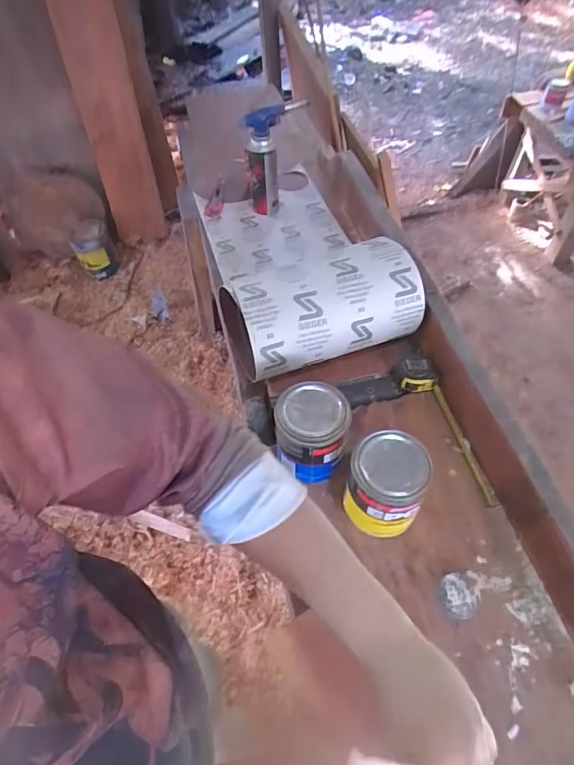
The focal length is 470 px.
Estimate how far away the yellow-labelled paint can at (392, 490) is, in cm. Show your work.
Edge pixels: (386, 429), (386, 538)
Physical span ≈ 14.5 cm
Span in pixels = 538 - 429 = 109 px
Depth = focal length × physical span / span in pixels = 470 × 14.5 / 109 = 62.5 cm
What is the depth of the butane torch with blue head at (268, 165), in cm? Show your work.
Edge pixels: (292, 101), (261, 215)
Physical span ≈ 26.2 cm
Span in pixels = √((292 - 261)² + (215 - 101)²) = 118 px
Depth = focal length × physical span / span in pixels = 470 × 26.2 / 118 = 104.4 cm
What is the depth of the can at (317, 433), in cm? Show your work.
Edge pixels: (312, 382), (312, 484)
Physical span ≈ 14.6 cm
Span in pixels = 484 - 382 = 102 px
Depth = focal length × physical span / span in pixels = 470 × 14.6 / 102 = 67.3 cm
